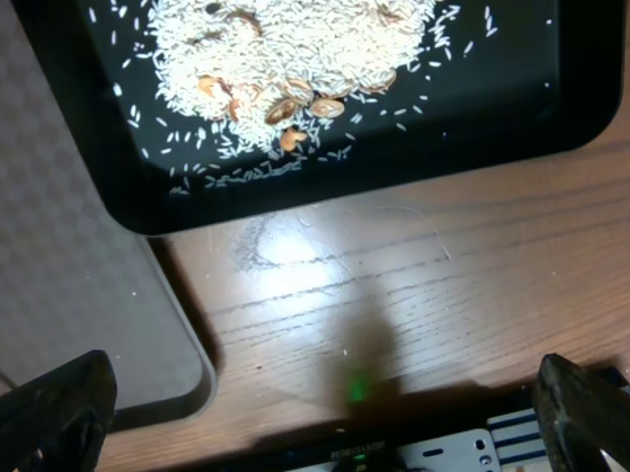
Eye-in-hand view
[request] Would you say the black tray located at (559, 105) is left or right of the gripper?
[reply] right
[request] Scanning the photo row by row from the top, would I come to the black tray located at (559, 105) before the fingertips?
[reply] yes
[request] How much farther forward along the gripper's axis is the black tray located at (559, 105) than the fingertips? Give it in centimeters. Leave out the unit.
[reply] 17.6
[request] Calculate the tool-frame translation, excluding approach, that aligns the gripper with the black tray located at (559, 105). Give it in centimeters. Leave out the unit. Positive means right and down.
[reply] 13.4, -3.8
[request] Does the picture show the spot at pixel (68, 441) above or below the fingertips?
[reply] below
